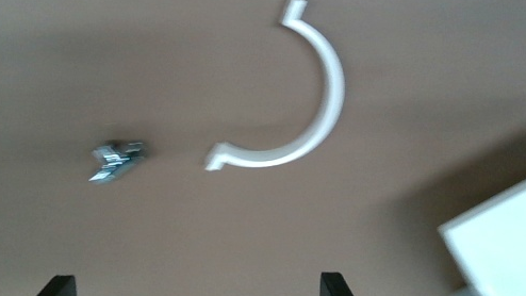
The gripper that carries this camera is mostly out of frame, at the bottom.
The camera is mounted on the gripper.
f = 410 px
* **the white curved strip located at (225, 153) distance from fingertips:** 27.9 cm.
